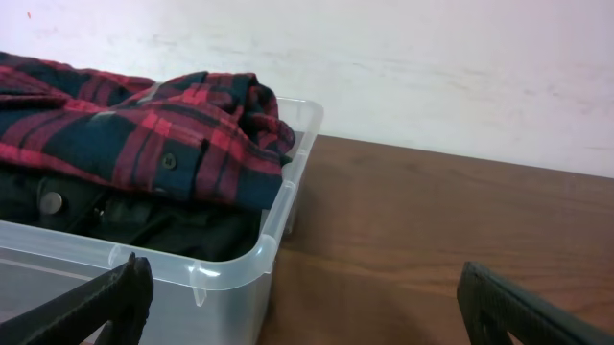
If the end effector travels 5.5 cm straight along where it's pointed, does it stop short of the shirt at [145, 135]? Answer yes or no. yes
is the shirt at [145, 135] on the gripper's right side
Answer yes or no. no
